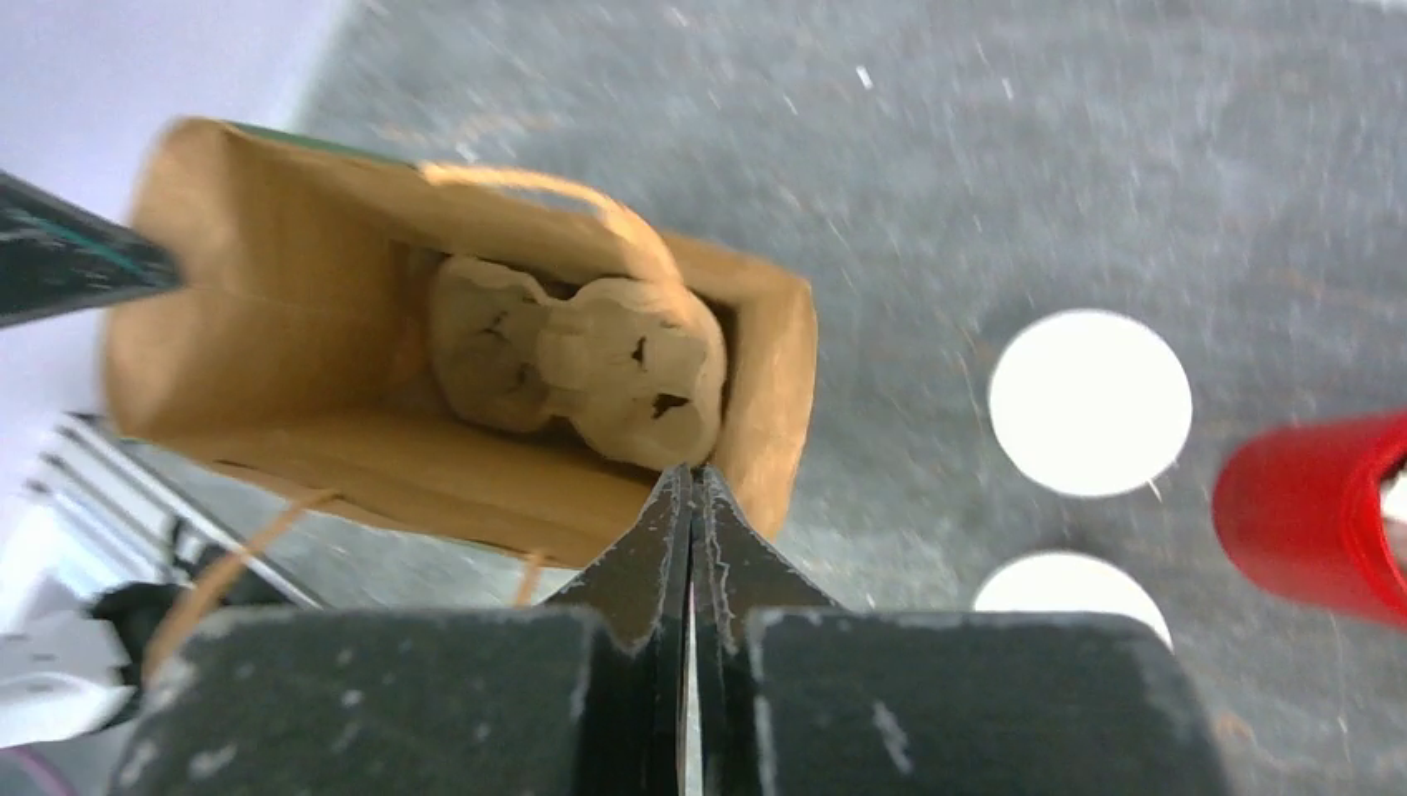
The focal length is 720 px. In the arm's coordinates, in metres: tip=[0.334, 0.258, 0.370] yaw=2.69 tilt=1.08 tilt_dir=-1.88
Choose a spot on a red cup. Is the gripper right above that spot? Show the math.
Red cup: pixel (1296, 504)
Where the gripper would land: (836, 513)
Error right in the picture: about 0.225 m
Error up in the picture: about 0.000 m
Picture right, in the arm's axes = (cos(yaw), sin(yaw)) = (cos(2.69), sin(2.69)) = (-0.900, 0.436)
Picture up, in the arm's axes = (-sin(yaw), cos(yaw)) = (-0.436, -0.900)
Move = error right * picture right + error up * picture up = 0.225 * (-0.900, 0.436) + 0.000 * (-0.436, -0.900) = (-0.203, 0.098) m
Goal = tip + move = (0.334, 0.258) + (-0.203, 0.098) = (0.131, 0.356) m
Length of the move = sqrt((-0.203)^2 + 0.098^2) = 0.225 m
Lined up (within 0.02 m)? 0.225 >= 0.02, so no
